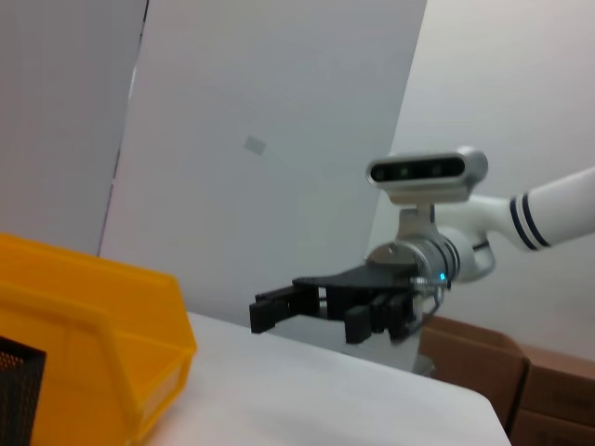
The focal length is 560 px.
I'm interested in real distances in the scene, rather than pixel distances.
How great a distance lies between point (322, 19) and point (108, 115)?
33.7 cm

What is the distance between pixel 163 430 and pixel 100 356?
0.134m

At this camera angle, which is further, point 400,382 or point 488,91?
point 488,91

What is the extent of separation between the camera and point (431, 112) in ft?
8.307

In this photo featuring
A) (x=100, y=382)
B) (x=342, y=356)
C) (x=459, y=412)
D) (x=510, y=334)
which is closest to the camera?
(x=100, y=382)

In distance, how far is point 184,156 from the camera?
0.861m

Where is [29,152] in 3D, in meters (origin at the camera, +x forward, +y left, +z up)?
(0.653, 0.299, 0.084)

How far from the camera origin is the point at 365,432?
570 millimetres

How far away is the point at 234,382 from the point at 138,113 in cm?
44.7

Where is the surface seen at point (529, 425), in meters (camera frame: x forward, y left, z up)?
(2.437, -1.014, -0.852)

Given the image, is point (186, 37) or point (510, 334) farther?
point (510, 334)

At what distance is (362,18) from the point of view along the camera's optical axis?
32.59 inches

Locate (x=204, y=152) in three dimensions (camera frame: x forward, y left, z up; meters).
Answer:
(0.859, 0.131, 0.111)

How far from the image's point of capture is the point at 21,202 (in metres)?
0.664

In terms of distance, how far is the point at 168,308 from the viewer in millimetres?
513

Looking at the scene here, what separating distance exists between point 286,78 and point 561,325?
8.087ft

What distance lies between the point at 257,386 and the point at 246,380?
17mm

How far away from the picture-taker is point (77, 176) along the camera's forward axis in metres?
0.766

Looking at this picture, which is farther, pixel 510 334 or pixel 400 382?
pixel 510 334

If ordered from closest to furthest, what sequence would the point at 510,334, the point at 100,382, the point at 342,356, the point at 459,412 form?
the point at 100,382
the point at 459,412
the point at 342,356
the point at 510,334

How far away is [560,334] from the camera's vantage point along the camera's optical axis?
280.0 cm

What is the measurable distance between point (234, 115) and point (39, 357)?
0.591 metres

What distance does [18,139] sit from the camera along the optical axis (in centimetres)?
63.3
